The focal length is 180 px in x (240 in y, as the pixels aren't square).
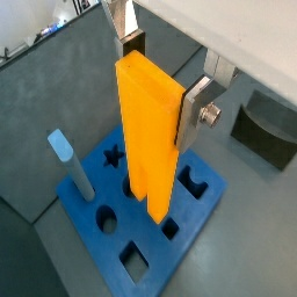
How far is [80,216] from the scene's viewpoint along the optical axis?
12.47 inches

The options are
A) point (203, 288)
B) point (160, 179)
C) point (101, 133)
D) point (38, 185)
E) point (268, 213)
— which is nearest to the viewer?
point (160, 179)

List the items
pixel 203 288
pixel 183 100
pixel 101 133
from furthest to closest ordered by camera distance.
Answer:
pixel 101 133 → pixel 203 288 → pixel 183 100

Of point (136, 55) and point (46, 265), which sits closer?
point (136, 55)

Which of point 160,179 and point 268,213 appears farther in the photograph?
point 268,213

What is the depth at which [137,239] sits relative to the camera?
292 millimetres

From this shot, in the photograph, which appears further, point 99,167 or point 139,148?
point 99,167

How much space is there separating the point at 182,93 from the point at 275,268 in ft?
1.059

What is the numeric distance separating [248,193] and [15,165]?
1.516ft

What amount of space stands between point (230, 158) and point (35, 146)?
0.414 metres

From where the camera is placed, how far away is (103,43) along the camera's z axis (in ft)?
1.417

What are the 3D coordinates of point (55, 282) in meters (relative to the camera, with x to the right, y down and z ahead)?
(-0.151, 0.168, 0.303)

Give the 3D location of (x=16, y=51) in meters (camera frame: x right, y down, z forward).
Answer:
(-0.504, -0.289, 0.707)

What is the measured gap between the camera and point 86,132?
41.6 cm

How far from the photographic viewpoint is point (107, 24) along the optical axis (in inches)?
17.12

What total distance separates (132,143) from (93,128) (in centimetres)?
27.8

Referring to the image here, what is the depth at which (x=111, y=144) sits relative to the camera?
15.05 inches

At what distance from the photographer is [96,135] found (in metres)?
0.428

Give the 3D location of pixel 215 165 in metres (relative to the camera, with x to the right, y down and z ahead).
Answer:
(0.154, 0.026, 0.398)

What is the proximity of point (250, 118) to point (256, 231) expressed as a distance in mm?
165

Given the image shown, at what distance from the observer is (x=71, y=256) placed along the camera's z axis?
1.098 feet

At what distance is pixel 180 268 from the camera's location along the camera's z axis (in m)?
0.312

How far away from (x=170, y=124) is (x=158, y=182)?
63 millimetres
